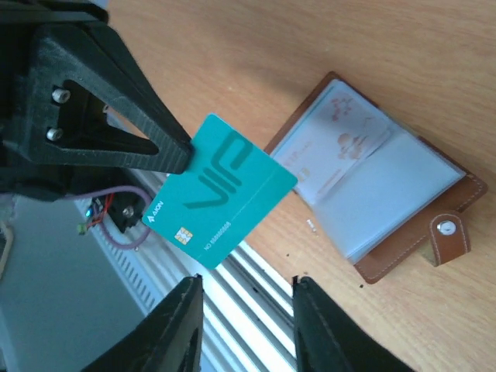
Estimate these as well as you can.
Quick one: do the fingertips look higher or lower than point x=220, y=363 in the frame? higher
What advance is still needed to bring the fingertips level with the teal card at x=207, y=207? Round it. roughly 7 centimetres
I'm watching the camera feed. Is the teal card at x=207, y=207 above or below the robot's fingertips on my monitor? above
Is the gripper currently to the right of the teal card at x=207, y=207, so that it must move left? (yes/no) yes
